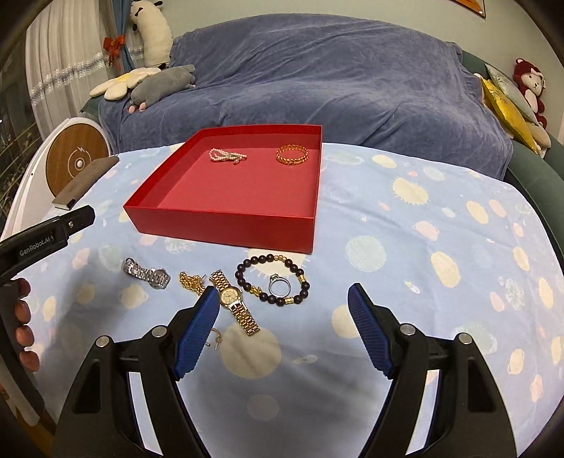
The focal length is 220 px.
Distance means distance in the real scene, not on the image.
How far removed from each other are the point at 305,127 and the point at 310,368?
35.5cm

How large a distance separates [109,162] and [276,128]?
0.47m

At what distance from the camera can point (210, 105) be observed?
79.5 centimetres

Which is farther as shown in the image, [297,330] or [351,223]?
[351,223]

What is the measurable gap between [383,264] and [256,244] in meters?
0.14

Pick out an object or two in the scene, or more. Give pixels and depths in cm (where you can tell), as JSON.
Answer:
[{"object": "small earring", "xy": [214, 339]}, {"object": "pearl bracelet", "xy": [227, 155]}, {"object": "silver watch", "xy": [146, 274], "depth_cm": 20.7}, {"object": "gold watch", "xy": [234, 302], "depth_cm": 18.3}, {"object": "red tray", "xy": [225, 225], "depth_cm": 21.2}, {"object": "dark bead bracelet", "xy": [273, 283]}]

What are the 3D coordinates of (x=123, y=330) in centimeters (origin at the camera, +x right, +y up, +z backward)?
(-16.4, -10.6, -16.1)

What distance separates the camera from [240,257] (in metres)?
0.23

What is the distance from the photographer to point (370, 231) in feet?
0.79

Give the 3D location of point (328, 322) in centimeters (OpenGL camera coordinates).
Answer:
(4.0, -8.0, -17.2)

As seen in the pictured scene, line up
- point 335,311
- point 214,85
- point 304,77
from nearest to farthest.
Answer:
point 335,311, point 304,77, point 214,85

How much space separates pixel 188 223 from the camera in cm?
22.2

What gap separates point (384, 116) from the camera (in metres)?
0.68

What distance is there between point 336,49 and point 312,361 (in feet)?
4.29

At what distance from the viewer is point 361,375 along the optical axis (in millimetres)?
135

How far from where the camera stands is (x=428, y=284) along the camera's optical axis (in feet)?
0.60

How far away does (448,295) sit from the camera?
0.17 metres

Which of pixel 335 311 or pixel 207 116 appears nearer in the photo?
pixel 335 311
